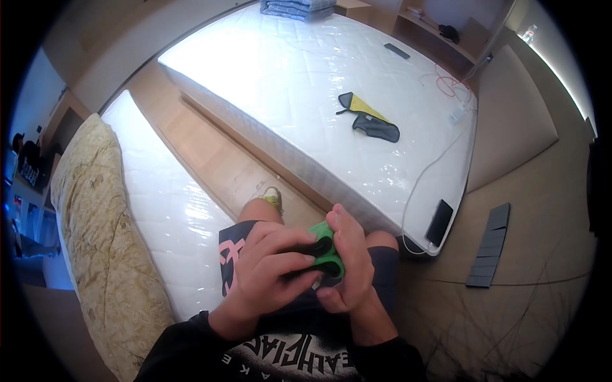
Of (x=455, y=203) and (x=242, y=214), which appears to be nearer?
(x=242, y=214)

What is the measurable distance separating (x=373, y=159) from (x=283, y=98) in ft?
1.390

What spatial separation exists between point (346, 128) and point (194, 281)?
0.738 meters

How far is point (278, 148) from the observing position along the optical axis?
761mm

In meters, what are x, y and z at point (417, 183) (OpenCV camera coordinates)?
(0.404, -0.014, 0.630)

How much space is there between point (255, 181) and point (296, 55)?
30.06 inches

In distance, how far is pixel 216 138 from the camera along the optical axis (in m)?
1.268

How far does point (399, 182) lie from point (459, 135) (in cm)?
51.0

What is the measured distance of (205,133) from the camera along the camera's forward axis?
1.285 m

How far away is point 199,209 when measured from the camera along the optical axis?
23.24 inches

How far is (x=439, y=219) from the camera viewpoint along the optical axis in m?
0.597

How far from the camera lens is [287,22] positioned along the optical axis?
3.383 feet

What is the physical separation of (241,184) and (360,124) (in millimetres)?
788

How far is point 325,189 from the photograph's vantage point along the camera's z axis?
76.0 centimetres

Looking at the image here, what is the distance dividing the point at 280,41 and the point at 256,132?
0.645 m

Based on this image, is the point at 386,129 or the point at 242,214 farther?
the point at 386,129

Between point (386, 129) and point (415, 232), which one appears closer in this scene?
point (415, 232)

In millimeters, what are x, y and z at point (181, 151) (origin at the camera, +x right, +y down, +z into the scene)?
(-921, -262, 1224)

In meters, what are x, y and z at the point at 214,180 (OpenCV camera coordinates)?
(-0.580, -0.044, 1.162)

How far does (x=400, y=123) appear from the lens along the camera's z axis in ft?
2.301

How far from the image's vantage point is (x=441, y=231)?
22.94 inches
